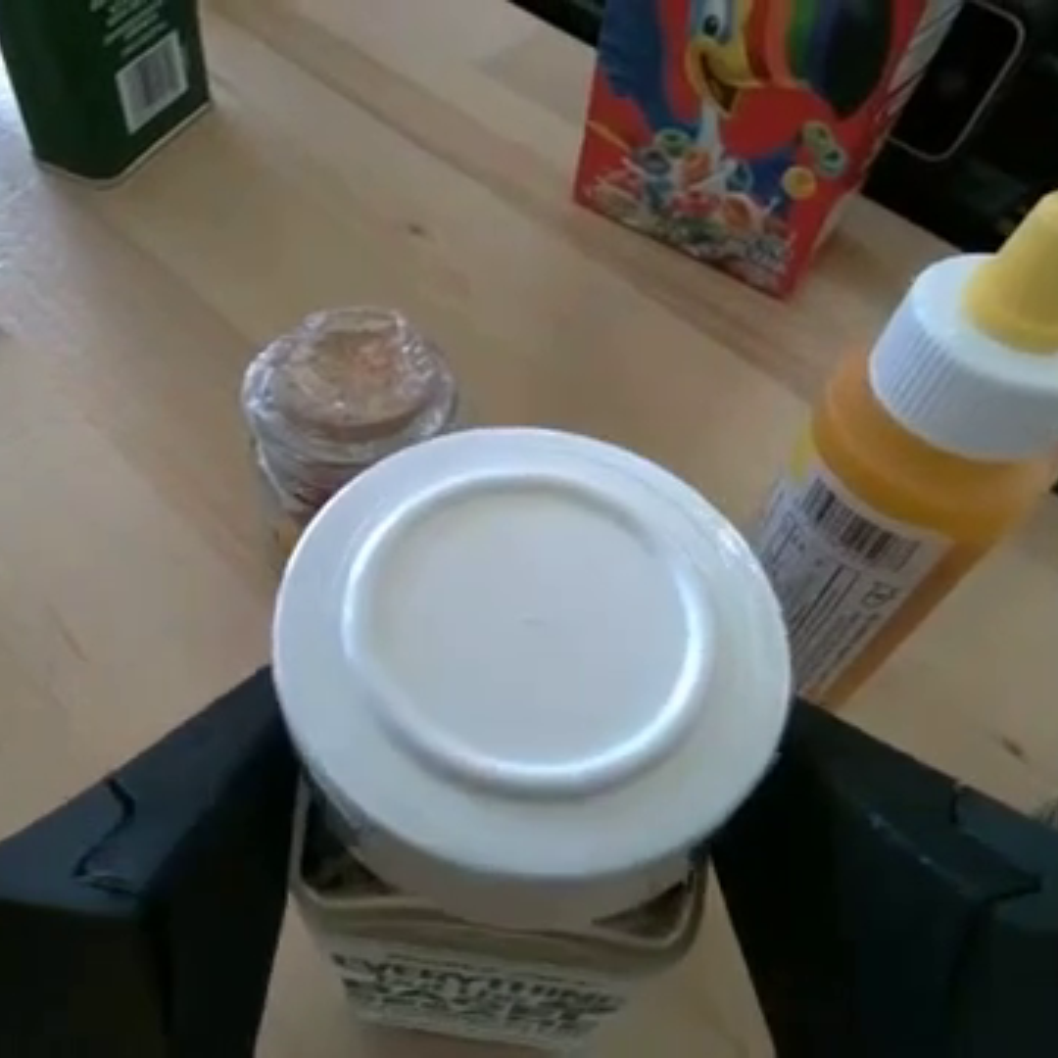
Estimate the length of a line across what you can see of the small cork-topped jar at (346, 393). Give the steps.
Actual span ≈ 3.9 cm
Opposite edges: (255, 465), (422, 335)
Apparent span = √((422 − 255)² + (465 − 335)²) = 212 px
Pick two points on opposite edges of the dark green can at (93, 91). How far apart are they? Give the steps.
Actual span ≈ 6.0 cm
Opposite edges: (13, 91), (207, 91)
Apparent span = 207 − 13 = 194 px
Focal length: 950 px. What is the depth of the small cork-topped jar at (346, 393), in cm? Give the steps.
Distance from the camera = focal length × actual span ÷ apparent span = 950 × 3.9 ÷ 212 = 17.5 cm
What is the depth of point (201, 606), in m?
0.205
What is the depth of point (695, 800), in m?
0.072
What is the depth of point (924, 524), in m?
0.137
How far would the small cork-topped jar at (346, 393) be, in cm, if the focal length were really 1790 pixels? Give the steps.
Distance from the camera = focal length × actual span ÷ apparent span = 1790 × 3.9 ÷ 212 = 32.9 cm
